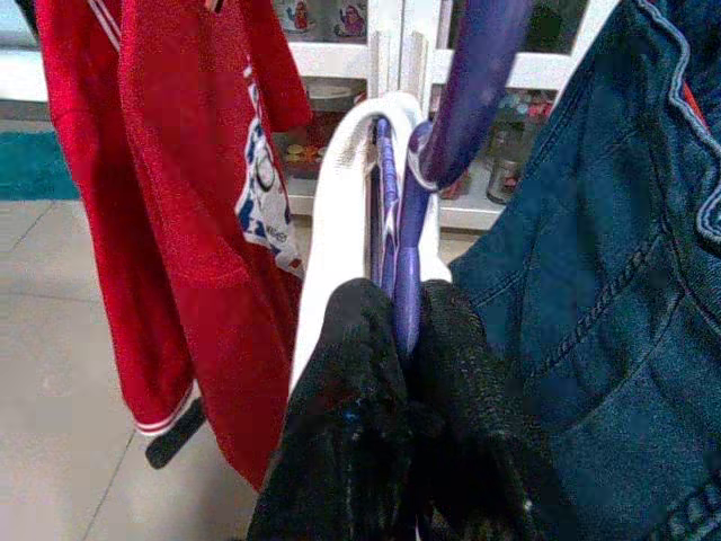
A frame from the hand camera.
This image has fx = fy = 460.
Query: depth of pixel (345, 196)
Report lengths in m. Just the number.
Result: 0.146
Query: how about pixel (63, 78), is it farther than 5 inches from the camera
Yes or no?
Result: Yes.
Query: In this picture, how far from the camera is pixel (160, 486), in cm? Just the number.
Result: 78.6
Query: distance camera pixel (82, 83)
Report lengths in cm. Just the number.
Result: 22.2
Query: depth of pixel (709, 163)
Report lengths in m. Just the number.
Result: 0.185
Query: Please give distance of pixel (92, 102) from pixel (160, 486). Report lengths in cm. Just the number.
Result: 75.8
